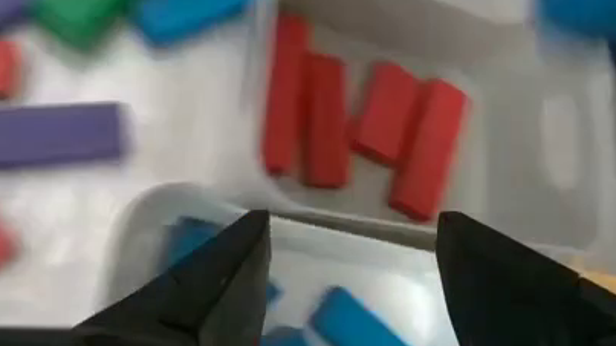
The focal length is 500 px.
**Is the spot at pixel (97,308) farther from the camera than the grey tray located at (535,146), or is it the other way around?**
the grey tray located at (535,146)

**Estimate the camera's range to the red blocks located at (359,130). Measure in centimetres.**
28 cm

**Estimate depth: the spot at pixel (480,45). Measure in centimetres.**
31 cm

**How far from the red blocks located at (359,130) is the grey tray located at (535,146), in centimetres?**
11 cm

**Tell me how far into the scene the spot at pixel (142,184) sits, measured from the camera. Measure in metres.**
0.24 m

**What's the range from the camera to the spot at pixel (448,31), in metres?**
0.30 m

